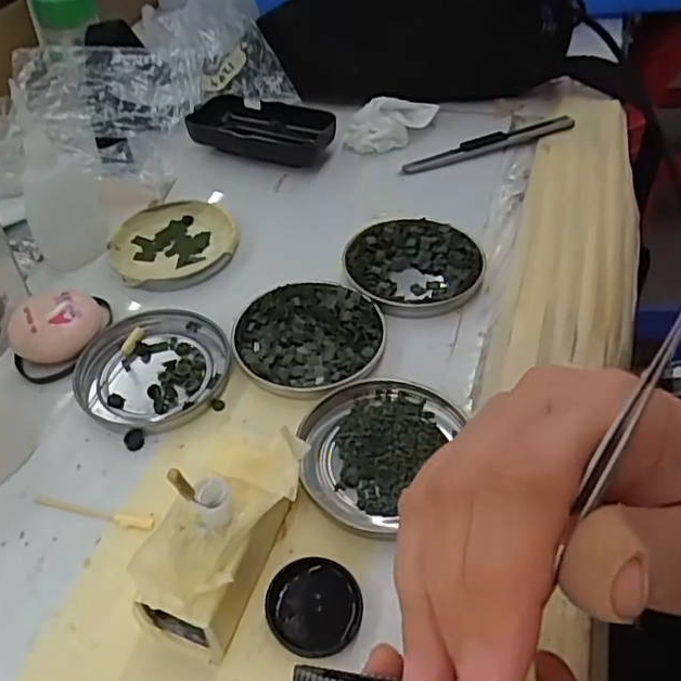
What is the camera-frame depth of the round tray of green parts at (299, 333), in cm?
34.5
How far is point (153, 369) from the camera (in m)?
0.336
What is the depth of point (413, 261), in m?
0.372
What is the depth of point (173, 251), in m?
0.409
